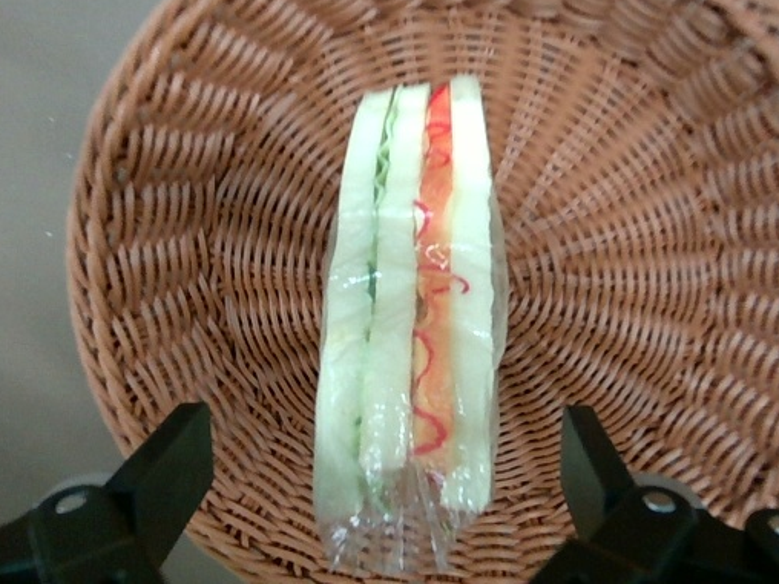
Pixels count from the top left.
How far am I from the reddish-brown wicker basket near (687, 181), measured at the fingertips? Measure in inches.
6.3
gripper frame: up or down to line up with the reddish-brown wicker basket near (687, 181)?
up
